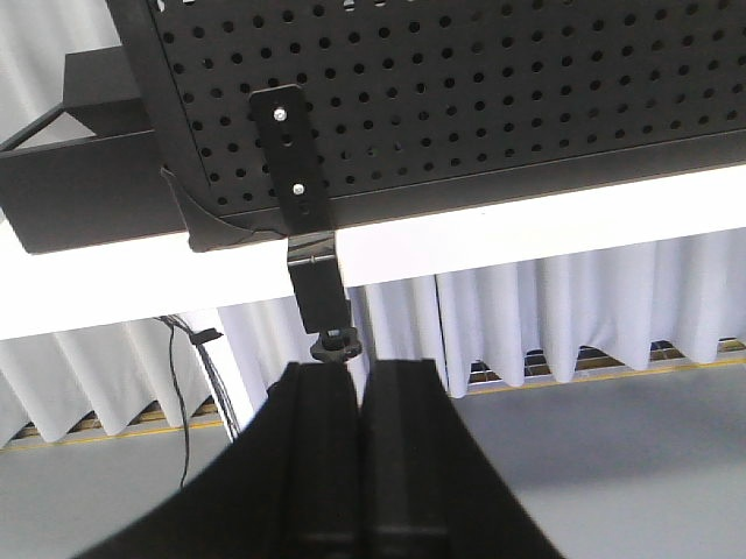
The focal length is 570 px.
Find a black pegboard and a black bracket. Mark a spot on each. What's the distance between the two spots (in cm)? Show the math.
Black pegboard: pixel (426, 90), depth ~ 31.9 cm
Black bracket: pixel (278, 110), depth ~ 32.1 cm
Difference in the image plane ~ 8.3 cm
Depth difference = 32.1 - 31.9 = 0.2 cm
Straight-line distance = sqrt(difference in the image plane**2 + depth difference**2) = sqrt(8.3**2 + 0.2**2) = 8.3 cm
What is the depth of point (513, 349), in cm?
129.7
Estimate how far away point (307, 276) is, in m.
0.348
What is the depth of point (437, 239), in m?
0.352
